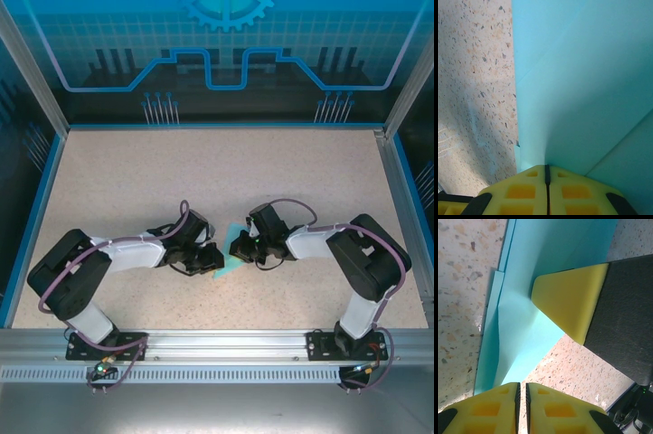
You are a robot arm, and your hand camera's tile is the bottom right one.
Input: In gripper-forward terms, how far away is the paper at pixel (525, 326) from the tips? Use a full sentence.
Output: Along where the gripper points, the separation between its tips and the paper at pixel (525, 326) is 1 in.
